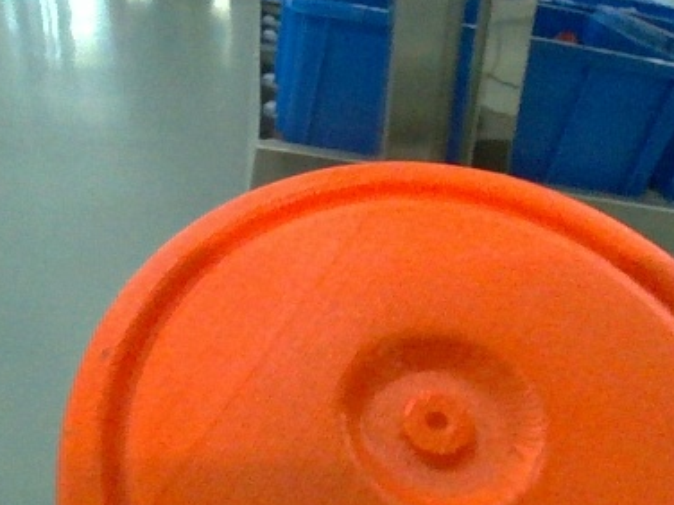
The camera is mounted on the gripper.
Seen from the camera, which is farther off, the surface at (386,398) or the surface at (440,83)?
The surface at (440,83) is deeper.
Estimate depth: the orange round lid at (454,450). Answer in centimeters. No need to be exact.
The orange round lid at (454,450) sits about 7 cm away.
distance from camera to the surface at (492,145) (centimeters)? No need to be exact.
69 cm from the camera.
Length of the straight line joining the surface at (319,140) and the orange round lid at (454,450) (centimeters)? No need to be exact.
Roughly 79 cm.
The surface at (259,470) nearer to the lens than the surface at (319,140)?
Yes
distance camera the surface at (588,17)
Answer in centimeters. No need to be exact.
111 cm from the camera.
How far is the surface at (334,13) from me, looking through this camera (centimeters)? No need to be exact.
About 77 cm from the camera.
